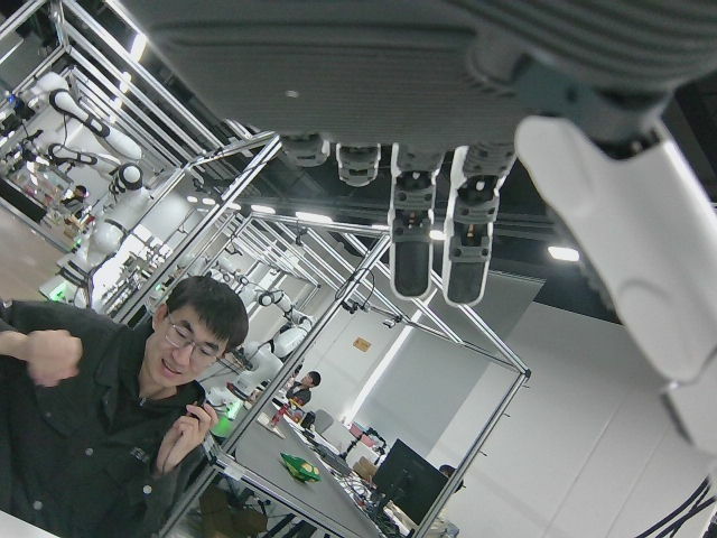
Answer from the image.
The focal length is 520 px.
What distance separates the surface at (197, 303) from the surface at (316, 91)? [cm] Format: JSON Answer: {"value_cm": 108.0}
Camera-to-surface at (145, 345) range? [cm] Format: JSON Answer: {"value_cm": 118.1}
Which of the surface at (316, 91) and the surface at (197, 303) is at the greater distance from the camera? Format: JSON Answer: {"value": "surface at (197, 303)"}
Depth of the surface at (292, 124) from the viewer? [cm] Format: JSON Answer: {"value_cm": 10.6}
